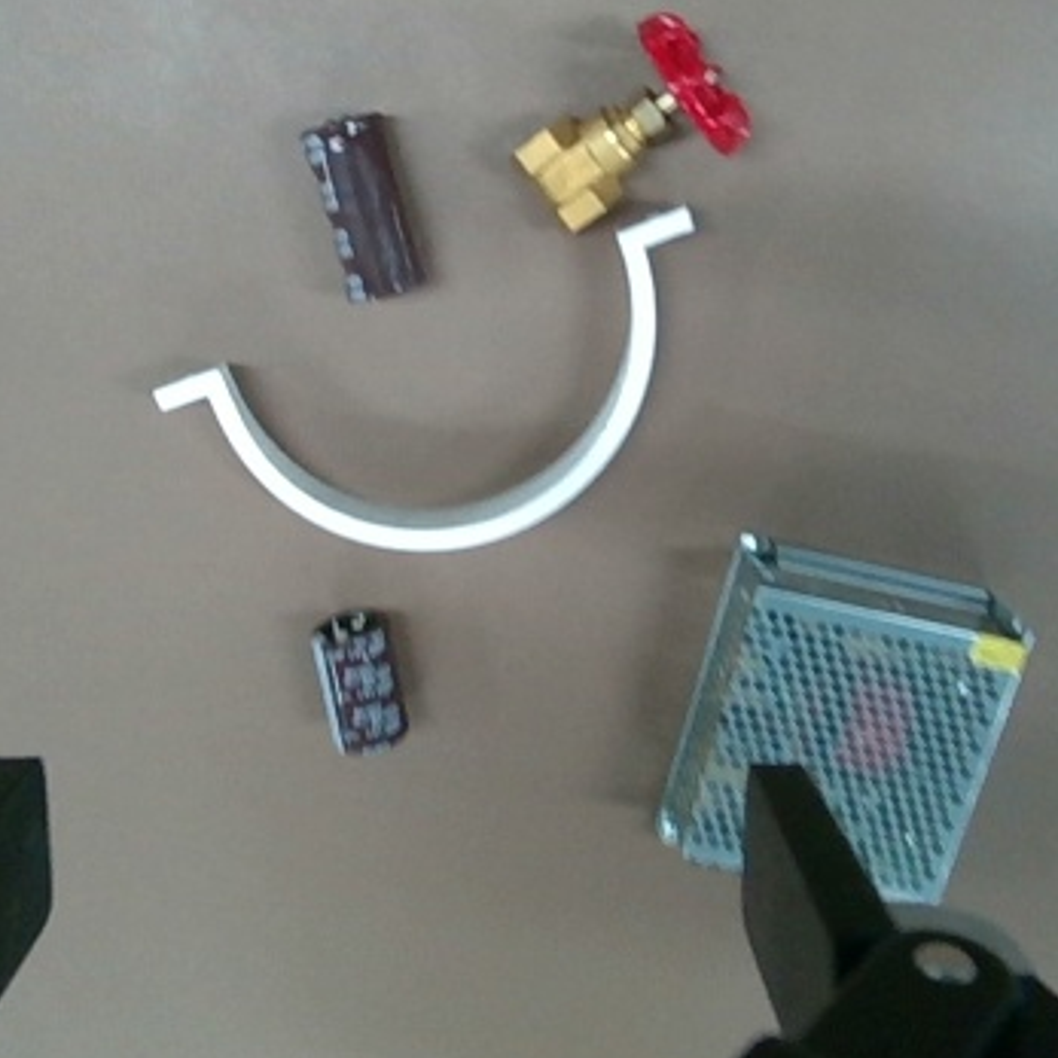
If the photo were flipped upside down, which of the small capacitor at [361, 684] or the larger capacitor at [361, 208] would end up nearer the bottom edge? the larger capacitor
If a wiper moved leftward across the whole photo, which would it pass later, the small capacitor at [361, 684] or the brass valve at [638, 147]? the small capacitor
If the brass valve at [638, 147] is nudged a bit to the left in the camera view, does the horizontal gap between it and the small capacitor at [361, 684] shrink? yes
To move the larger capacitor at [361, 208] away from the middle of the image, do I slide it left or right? left
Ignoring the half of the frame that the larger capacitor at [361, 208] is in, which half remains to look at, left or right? right
